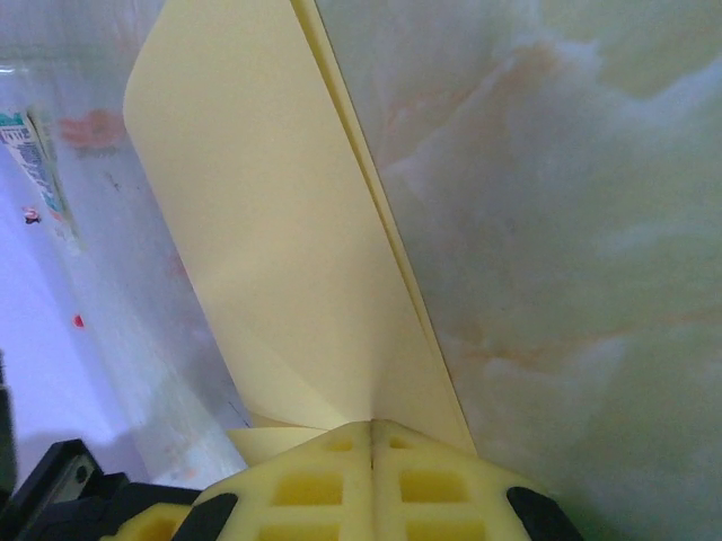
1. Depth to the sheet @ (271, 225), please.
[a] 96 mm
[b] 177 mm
[a] 96 mm
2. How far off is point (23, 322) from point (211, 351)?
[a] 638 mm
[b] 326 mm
[a] 638 mm
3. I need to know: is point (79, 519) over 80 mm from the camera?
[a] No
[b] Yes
[b] Yes
